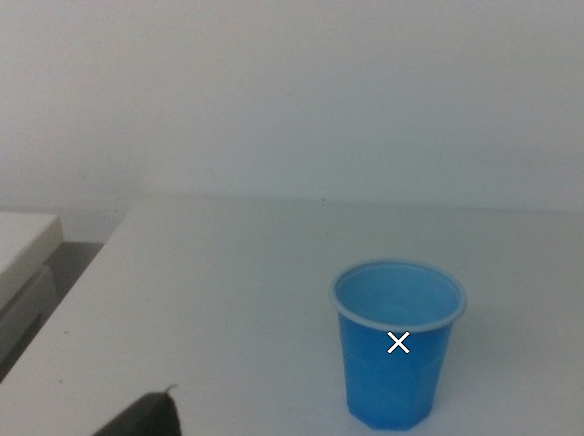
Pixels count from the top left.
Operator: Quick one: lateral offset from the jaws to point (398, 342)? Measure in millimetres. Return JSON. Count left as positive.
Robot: {"left_mm": -13}
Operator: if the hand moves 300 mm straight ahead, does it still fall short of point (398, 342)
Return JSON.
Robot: {"estimate": false}
